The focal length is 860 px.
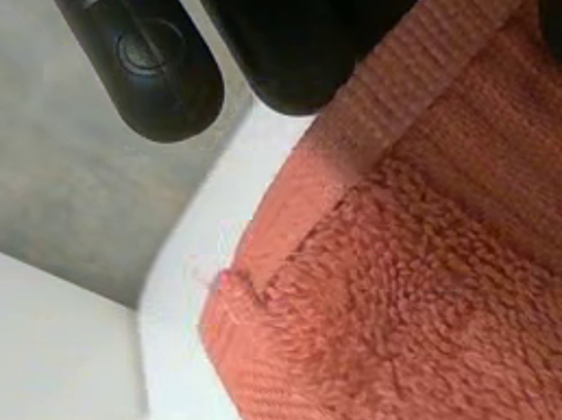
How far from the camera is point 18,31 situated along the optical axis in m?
0.593

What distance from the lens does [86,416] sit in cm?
50.7

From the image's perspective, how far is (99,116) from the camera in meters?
0.626

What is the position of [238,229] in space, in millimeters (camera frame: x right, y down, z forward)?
(-25, 11, 536)

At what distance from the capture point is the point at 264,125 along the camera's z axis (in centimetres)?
59.7

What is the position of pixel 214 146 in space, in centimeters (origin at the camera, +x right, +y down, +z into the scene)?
(-4.8, -4.8, 65.0)

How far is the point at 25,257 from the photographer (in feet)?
2.157

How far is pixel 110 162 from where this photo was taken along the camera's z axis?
0.640 m

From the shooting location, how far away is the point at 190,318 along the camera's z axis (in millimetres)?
534

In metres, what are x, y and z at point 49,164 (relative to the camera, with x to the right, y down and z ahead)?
(-0.163, -0.034, 0.633)

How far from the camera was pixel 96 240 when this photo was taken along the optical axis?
2.172ft

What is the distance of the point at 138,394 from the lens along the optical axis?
1.823 ft
